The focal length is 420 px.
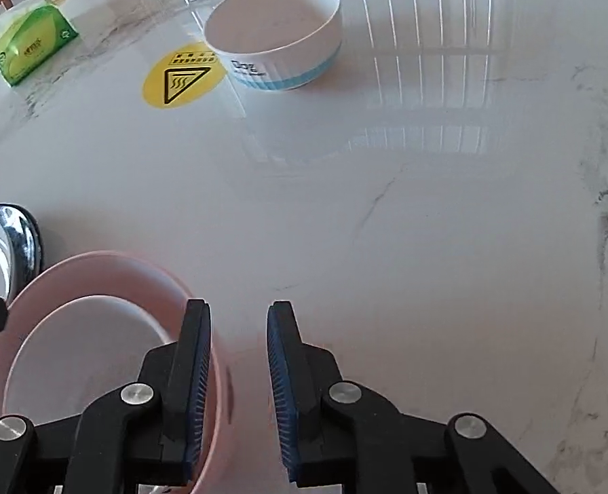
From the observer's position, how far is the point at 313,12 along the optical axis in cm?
32.3

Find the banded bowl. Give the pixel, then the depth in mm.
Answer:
(275,31), 342 mm

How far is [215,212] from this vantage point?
0.959 feet

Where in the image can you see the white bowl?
[79, 356]

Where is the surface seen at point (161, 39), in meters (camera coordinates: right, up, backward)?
(-0.159, 0.240, -0.421)

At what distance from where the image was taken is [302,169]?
29.1cm

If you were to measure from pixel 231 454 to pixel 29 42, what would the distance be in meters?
0.590

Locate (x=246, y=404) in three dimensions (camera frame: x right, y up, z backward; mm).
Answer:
(-30, -91, -228)

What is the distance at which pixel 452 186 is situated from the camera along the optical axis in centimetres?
25.9

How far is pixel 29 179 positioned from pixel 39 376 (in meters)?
0.274

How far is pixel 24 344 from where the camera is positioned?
0.601ft

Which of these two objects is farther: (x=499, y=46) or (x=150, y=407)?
(x=499, y=46)

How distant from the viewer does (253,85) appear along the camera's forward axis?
307 millimetres

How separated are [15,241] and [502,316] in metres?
0.351

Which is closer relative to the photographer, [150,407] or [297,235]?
[150,407]

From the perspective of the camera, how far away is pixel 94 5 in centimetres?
53.9

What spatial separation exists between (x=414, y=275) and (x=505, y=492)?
0.184 meters

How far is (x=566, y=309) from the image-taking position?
0.685ft

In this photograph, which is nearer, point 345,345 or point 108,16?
point 345,345
